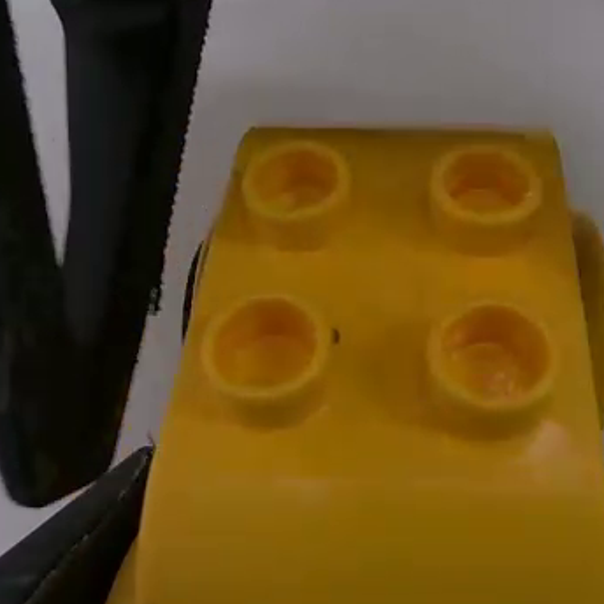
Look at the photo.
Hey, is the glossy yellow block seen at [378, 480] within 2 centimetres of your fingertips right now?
no
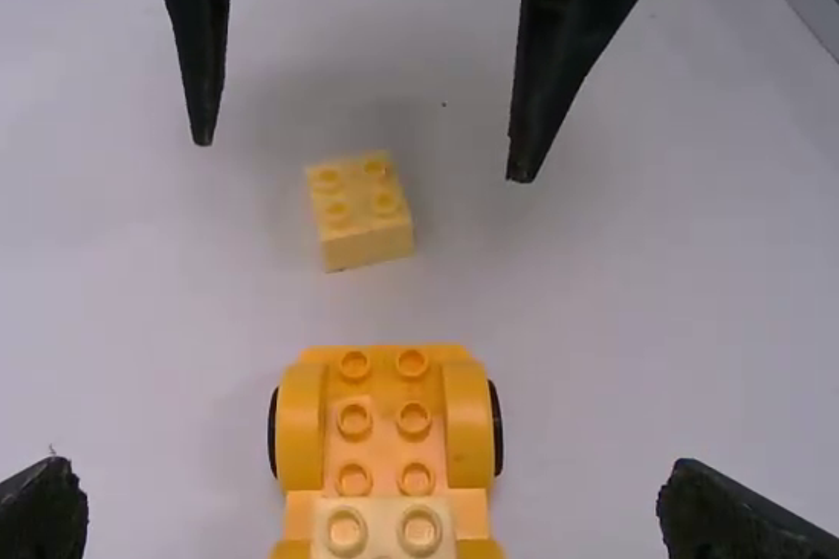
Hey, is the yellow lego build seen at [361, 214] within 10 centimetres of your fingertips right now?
no
